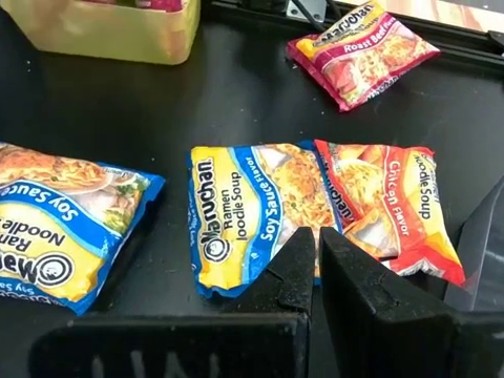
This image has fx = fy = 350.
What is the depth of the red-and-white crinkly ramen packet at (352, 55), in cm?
41.5
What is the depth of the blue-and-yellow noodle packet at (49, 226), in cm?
25.6
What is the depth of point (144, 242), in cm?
27.0
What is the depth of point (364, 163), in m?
0.293
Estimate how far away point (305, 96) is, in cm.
39.1
